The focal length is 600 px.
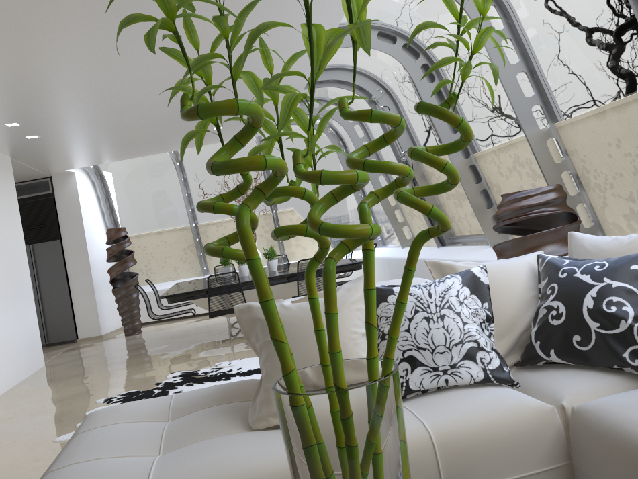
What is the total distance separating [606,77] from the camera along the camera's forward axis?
4.15 m

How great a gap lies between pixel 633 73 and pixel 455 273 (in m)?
2.33

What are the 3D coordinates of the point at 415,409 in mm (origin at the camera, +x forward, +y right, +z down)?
(2160, 349, 615)

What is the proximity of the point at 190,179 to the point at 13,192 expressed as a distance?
3.57 metres

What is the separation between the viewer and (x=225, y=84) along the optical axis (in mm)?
6342

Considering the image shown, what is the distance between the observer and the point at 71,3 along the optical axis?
386 cm

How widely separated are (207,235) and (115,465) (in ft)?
31.1

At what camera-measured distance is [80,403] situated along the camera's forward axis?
214 inches

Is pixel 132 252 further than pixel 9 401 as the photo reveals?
Yes

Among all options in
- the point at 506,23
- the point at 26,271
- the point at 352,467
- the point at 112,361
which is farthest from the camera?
the point at 26,271

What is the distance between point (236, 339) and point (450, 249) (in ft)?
9.68

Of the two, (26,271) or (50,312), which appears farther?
(50,312)

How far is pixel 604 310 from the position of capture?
2.22m

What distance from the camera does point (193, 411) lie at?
2.70m

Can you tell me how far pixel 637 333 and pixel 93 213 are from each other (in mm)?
10062

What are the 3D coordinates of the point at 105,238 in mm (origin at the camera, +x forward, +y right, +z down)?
(11040, -3955, -14)

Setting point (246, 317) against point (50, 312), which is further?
point (50, 312)

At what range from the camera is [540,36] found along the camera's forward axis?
15.1 feet

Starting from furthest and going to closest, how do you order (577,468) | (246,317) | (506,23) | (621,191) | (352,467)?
(506,23) → (621,191) → (246,317) → (577,468) → (352,467)

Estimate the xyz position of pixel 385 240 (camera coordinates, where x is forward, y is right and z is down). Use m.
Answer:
(11.29, 1.27, 0.02)

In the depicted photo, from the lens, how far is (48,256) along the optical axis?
1032cm

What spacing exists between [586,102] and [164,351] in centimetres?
573

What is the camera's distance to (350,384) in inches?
40.6
